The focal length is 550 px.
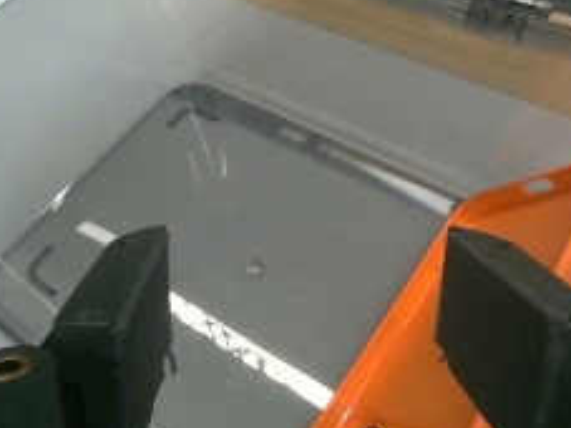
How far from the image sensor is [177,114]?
30.7 cm

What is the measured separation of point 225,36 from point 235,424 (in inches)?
9.17

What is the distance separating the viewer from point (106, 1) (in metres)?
0.261

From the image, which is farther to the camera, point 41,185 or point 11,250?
point 41,185

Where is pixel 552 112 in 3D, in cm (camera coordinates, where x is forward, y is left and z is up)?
(28.8, -13.5, 5.2)

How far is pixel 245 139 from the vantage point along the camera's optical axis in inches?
11.54

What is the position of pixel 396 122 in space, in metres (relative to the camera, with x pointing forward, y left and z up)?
(0.292, -0.057, 0.048)

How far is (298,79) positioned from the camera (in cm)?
31.6

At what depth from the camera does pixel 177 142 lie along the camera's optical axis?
29.6 cm

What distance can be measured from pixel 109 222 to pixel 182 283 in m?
0.054

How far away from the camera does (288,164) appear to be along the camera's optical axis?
282 millimetres

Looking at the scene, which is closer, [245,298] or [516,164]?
[245,298]

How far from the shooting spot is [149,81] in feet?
1.064

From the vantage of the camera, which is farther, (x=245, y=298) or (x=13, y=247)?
(x=13, y=247)

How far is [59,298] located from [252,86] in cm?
15.7

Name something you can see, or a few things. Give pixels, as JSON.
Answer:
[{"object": "phone case", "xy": [428, 421]}]

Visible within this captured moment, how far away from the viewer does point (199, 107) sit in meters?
0.309

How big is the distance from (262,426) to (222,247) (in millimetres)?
84
